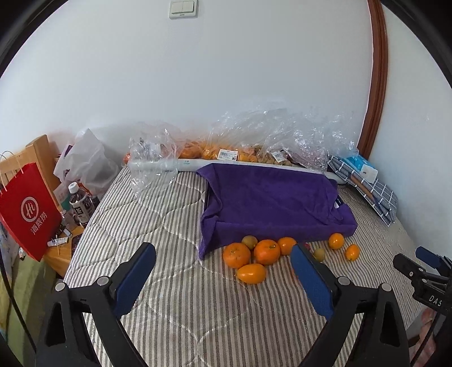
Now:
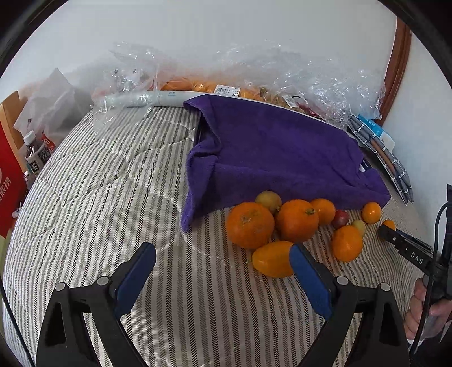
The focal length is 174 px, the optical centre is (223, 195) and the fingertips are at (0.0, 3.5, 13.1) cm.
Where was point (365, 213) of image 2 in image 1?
[330, 241]
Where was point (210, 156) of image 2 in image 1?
[214, 217]
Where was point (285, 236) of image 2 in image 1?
[257, 261]
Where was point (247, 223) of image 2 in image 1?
[233, 254]
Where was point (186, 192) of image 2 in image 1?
[200, 238]
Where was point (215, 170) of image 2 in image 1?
[216, 226]
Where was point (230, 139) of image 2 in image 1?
[229, 199]
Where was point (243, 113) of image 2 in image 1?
[239, 176]
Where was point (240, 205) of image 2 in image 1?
[231, 244]
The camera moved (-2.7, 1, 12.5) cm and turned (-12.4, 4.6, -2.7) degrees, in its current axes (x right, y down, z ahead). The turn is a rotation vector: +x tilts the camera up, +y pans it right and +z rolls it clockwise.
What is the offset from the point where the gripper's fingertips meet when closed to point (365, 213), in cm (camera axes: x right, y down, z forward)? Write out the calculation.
Match in image 1: (330, 241)
Lens distortion: too large to triangulate
Depth ~ 19.0 cm
Right of the camera ~ 20.8 cm
Down from the camera ~ 2.5 cm
Offset = (right, down, depth) - fingertips = (20.8, 2.5, 19.0) - (0.0, 3.5, 13.1) = (20.8, -1.0, 5.9) cm
Between the fingers? no
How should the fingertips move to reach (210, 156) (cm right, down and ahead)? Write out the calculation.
Match in image 1: (214, 217)
Lens distortion: too large to triangulate
Depth ~ 16.0 cm
Right of the camera = (x - centre x) * depth / focal length = (210 - 223) * 16.0 / 174 = -1.2 cm
Down from the camera = (y - centre y) * depth / focal length = (156 - 195) * 16.0 / 174 = -3.6 cm
Offset = (right, down, depth) - fingertips = (-1.2, -3.6, 16.0) - (0.0, 3.5, 13.1) = (-1.2, -7.1, 2.9) cm
Between the fingers? no
